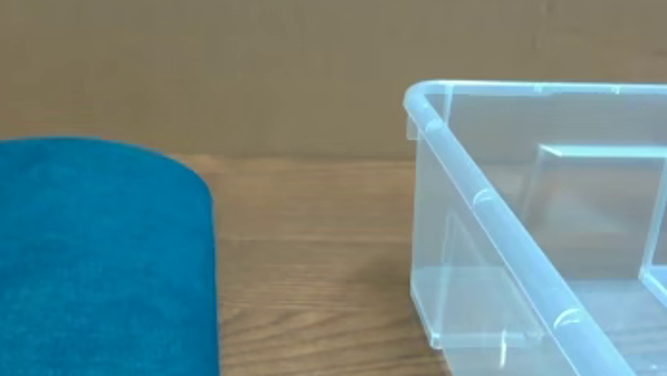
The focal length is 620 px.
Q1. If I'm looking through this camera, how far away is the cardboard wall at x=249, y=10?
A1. 56.8 centimetres.

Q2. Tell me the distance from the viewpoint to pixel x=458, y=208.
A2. 28.7 centimetres.

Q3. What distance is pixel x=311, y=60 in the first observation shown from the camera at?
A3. 59.2 centimetres.

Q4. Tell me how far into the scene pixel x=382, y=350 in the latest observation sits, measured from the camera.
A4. 36.7 centimetres.

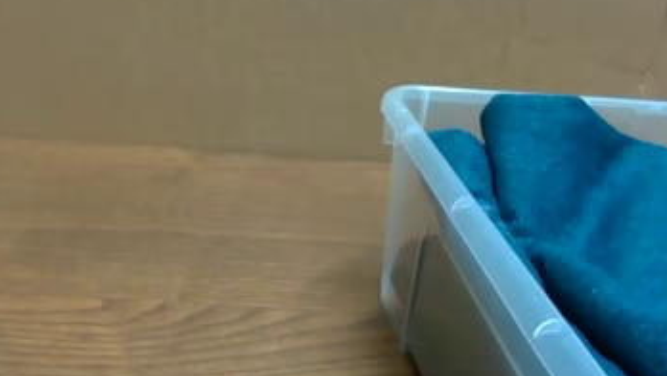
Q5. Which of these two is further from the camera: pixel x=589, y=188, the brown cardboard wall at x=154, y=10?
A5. The brown cardboard wall at x=154, y=10.

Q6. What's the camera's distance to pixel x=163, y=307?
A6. 38.0 centimetres.

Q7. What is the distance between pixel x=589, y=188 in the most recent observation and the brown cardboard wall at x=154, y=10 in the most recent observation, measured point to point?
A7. 40.6 centimetres.

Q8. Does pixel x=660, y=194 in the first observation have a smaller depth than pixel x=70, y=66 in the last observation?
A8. Yep.

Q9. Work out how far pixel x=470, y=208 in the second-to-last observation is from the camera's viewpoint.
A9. 26.3 centimetres.

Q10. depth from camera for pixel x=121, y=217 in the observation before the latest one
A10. 36.9 centimetres.

